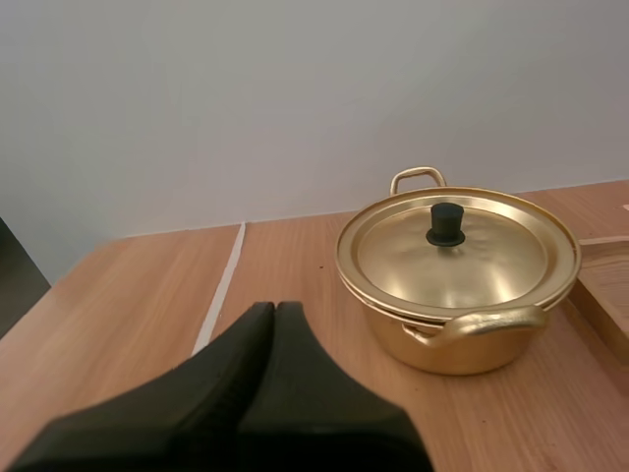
What distance is there between the point at 499,90 and the point at 58,312?
Options: 26.6 cm | 54.4 cm
Answer:
54.4 cm
I'd like the distance from the camera to the point at 47,84.
Options: 44.1 cm | 85.8 cm
Answer:
44.1 cm
the camera and the point at 516,440 less than 40 cm apart?
Options: Yes | No
Answer:
Yes
How far away from the viewer does the point at 444,359 sit?
Options: 25.2 cm | 7.7 cm | 17.0 cm | 11.4 cm
Answer:
25.2 cm
How far does the camera sit from the point at 499,90?
Options: 42.6 cm | 70.5 cm | 116.7 cm
Answer:
42.6 cm
Depth to the point at 466,40, please.
Options: 40.0 cm | 138.5 cm | 21.5 cm | 74.4 cm
Answer:
40.0 cm
Check whether the distance from the camera to the point at 93,95 exceeds 93 cm.
Options: No | Yes
Answer:
No
What's the camera depth reading for the point at 58,312?
Options: 10.6 cm | 5.4 cm | 20.8 cm | 41.0 cm
Answer:
41.0 cm
